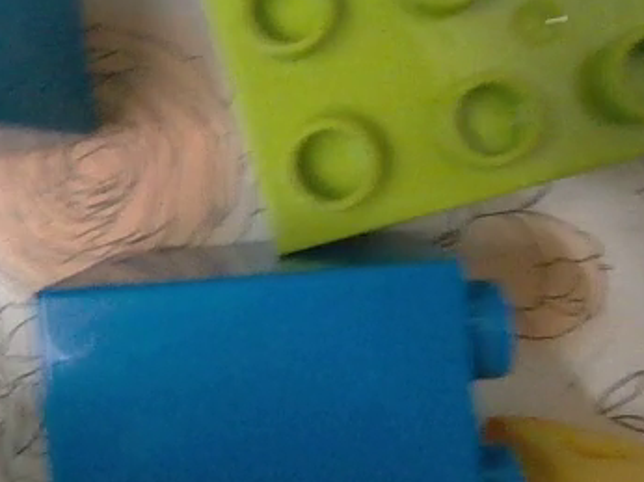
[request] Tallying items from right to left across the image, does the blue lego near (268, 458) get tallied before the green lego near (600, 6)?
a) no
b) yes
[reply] a)
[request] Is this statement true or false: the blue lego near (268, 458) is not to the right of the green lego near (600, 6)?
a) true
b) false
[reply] a)
